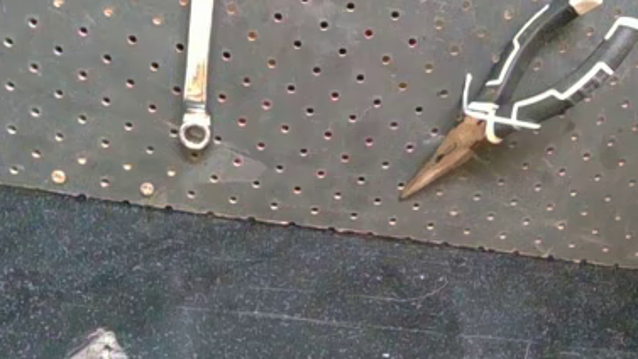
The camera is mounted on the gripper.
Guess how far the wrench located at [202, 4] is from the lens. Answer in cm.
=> 29.6
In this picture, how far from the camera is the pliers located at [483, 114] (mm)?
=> 310
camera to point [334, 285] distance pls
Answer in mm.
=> 319
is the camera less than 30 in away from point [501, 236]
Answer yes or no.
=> yes
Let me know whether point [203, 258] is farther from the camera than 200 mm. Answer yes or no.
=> yes
